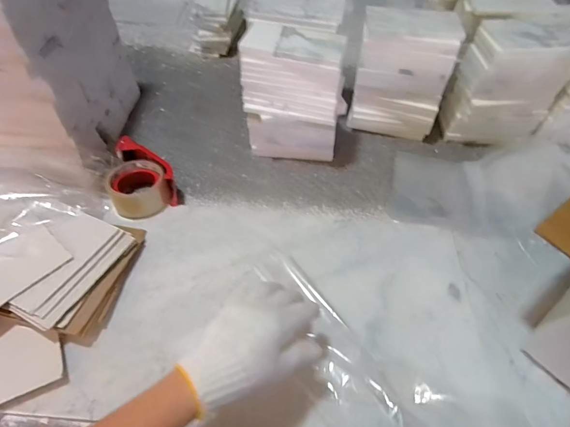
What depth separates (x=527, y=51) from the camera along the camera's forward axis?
53.0cm

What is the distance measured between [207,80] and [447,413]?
2.480 feet

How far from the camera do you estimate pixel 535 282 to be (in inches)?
20.04

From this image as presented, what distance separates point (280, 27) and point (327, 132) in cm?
18.3

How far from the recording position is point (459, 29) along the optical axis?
0.565m

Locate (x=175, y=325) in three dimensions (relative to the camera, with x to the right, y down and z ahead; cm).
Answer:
(-14.0, 14.3, 44.9)

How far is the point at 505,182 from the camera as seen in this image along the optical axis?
24.45 inches

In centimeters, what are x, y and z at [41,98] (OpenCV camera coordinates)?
(-33.1, -15.7, 47.7)

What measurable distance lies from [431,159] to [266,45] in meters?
0.371

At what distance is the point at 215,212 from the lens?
57.0 centimetres

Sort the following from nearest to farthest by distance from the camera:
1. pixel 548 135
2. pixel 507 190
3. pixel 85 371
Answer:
1. pixel 85 371
2. pixel 507 190
3. pixel 548 135

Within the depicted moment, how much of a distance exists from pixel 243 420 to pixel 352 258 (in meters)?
0.255

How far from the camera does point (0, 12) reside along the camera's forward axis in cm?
39.2

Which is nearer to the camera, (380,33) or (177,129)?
(380,33)

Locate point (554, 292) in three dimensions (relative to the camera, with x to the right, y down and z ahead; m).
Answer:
(0.374, 0.110, 0.487)

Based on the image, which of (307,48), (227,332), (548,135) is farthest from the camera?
(548,135)

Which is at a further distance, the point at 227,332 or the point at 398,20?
the point at 398,20

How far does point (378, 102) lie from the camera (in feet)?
2.179

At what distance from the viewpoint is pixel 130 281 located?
1.606 ft

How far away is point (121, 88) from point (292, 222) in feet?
1.401

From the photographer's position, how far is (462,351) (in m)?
0.452

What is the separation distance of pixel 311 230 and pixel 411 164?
252 mm

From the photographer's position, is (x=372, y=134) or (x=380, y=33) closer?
(x=380, y=33)
